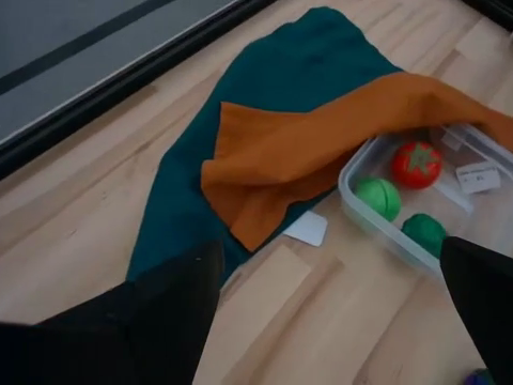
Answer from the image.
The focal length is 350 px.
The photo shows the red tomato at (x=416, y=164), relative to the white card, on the right.
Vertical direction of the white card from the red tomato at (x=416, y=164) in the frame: down
